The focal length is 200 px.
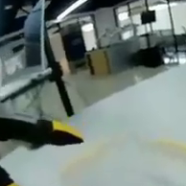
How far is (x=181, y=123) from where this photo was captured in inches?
14.22

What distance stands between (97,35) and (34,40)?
195.68 inches

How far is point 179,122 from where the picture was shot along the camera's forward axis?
37.0 cm

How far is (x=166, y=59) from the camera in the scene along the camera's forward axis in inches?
173.54

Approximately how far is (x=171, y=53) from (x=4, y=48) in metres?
4.15

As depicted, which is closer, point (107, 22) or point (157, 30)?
point (157, 30)

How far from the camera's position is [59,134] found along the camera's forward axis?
0.854 ft

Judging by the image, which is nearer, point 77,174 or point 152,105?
point 77,174

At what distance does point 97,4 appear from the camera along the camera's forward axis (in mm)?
5301

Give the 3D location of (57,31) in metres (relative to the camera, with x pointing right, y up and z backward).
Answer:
(-1.067, 1.695, -5.403)

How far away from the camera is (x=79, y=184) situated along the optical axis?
29.2cm

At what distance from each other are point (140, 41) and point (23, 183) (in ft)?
15.88

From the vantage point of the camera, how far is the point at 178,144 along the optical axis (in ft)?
0.98

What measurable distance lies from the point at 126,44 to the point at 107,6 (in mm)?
1449

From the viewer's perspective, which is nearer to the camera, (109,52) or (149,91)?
(149,91)

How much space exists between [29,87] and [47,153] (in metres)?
0.27

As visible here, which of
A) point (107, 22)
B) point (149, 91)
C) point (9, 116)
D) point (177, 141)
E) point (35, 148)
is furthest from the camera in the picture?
point (107, 22)

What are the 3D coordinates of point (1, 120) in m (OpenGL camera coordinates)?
(-0.115, -0.027, -0.231)

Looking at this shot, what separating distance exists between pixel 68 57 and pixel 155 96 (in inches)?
203.29

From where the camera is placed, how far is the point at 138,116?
0.46 metres

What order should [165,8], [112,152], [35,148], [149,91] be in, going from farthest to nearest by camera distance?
[165,8]
[149,91]
[35,148]
[112,152]

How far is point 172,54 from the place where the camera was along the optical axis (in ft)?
14.55

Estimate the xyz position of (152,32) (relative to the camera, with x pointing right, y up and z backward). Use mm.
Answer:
(1397, 1569, -4822)
